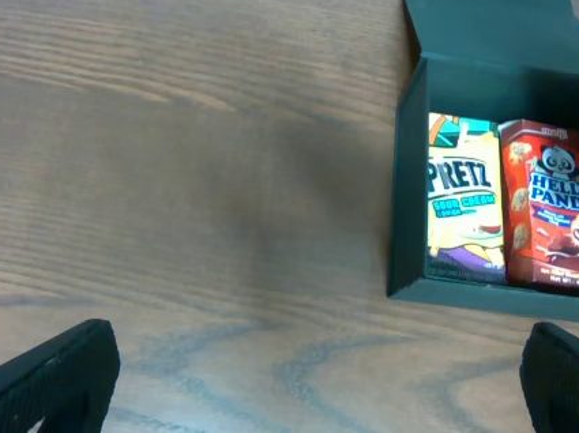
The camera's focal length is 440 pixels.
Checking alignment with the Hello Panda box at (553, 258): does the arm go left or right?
The Hello Panda box at (553, 258)? right.

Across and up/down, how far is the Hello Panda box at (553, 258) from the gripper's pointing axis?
Shift 6.9in right and 4.6in down.

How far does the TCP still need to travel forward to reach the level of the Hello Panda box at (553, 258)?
7.9in ahead.

